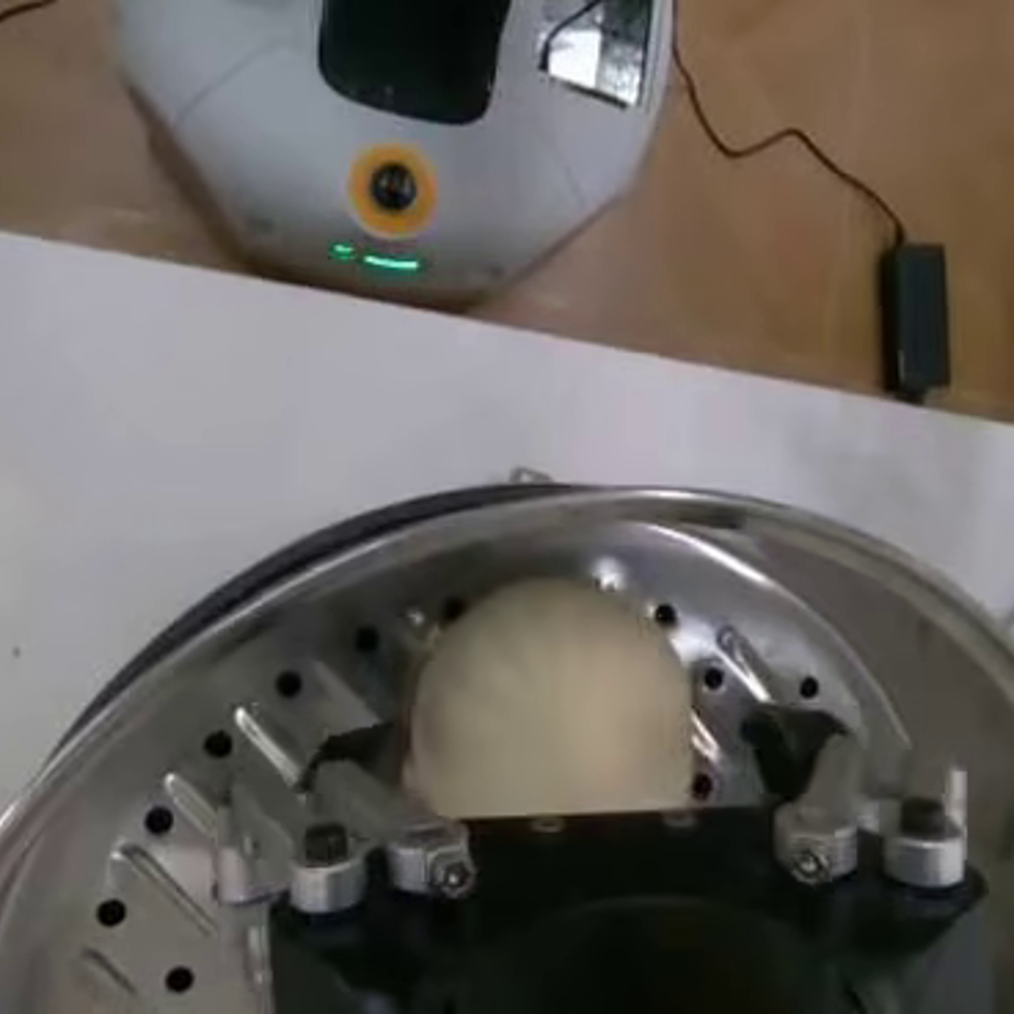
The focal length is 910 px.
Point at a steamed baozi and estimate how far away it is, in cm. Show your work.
Location: (549, 698)
Edges: (414, 701), (692, 692)
Size in pixels = √((692 − 414)² + (701 − 692)²) = 278 px
Physical size ≈ 6.9 cm
Distance = focal length × physical size / size in pixels = 910 × 6.9 / 278 = 22.6 cm
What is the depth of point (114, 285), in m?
0.345
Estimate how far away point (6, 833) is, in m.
0.167
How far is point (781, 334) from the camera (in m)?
1.234
